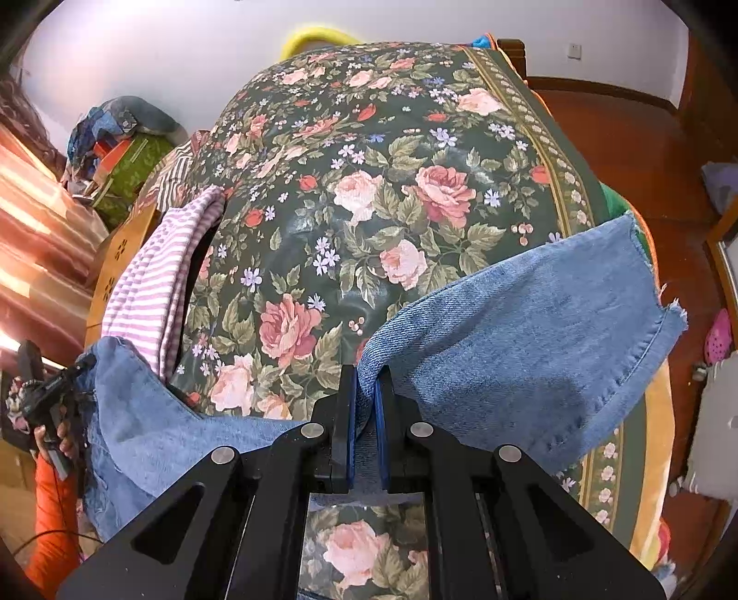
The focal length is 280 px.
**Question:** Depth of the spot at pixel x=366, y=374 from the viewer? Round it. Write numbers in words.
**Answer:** Eleven centimetres

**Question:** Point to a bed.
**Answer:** x=392, y=153

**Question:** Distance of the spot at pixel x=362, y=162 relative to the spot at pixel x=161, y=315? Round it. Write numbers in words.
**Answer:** Twenty-eight centimetres

